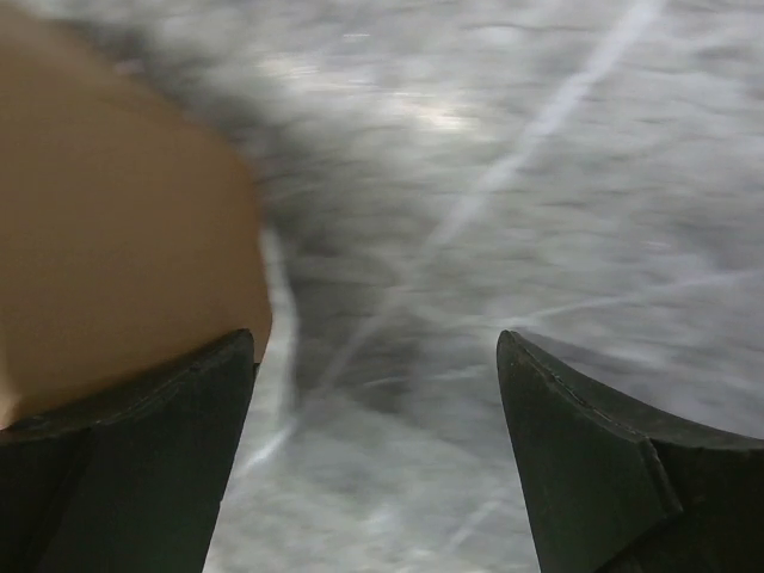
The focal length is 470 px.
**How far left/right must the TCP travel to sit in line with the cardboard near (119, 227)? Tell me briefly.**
Roughly 5.6 cm left.

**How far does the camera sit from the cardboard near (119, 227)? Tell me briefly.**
Depth: 10.5 cm.

